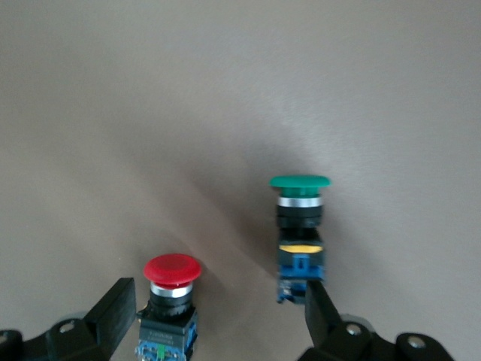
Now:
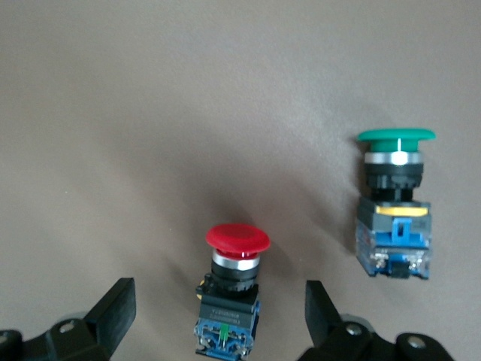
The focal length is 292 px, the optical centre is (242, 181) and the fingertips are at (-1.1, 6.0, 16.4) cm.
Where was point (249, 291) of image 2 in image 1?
[182, 314]
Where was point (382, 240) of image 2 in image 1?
[286, 272]
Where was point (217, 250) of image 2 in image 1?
[153, 282]
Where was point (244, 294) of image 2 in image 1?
[177, 318]
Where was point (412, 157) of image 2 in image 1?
[311, 202]
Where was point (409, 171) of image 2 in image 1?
[309, 214]
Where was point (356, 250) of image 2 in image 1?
[274, 276]
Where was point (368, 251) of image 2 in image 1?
[277, 280]
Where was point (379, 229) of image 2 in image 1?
[283, 263]
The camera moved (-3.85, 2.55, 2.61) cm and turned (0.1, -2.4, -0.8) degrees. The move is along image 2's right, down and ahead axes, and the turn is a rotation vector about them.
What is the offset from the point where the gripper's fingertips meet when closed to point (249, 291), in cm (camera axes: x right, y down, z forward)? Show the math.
Match in image 1: (182, 314)
Lens distortion: small
Without the rotation = (182, 314) rotated by (-0.1, 2.4, 0.8) degrees = (193, 313)
Parallax in x = 193 − 249 = -56 px
Pixels from centre = 193 − 242 = -49 px
Depth = (focal length × move right − pixels from centre × move ahead) / parallax = (292 × (-3.85) − (-49) × 2.61) / (-56) = (-1124.2 − (-127.89)) / (-56) = -996.31 / (-56) = 17.8 cm
Right of the camera = (x − centre x) × depth / focal length = (249 − 242) × 17.8 / 292 = 0.4 cm
Down from the camera = (y − centre y) × depth / focal length = (291 − 181) × 17.8 / 292 = 6.7 cm
From the fingertips = (right, down, depth) − fingertips = (0.4, 6.7, 17.8) − (-1.1, 6.0, 16.4) = (1.5, 0.7, 1.4) cm
If I closed now, would that point be between the fingertips? maybe
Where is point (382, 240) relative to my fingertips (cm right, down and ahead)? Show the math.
Match in image 1: (286, 272)
Lens distortion: small
Without the rotation = (286, 272) rotated by (-0.1, 2.4, 0.8) degrees = (297, 274)
Parallax in x = 297 − 382 = -85 px
Pixels from centre = 297 − 242 = 55 px
Depth = (focal length × move right − pixels from centre × move ahead) / parallax = (292 × (-3.85) − 55 × 2.61) / (-85) = (-1124.2 − 143.55) / (-85) = -1267.75 / (-85) = 14.9 cm
Right of the camera = (x − centre x) × depth / focal length = (382 − 242) × 14.9 / 292 = 7.1 cm
Down from the camera = (y − centre y) × depth / focal length = (240 − 181) × 14.9 / 292 = 3.0 cm
From the fingertips = (right, down, depth) − fingertips = (7.1, 3.0, 14.9) − (-1.1, 6.0, 16.4) = (8.2, -3.0, -1.5) cm
If I closed now, would that point be between the fingertips? no
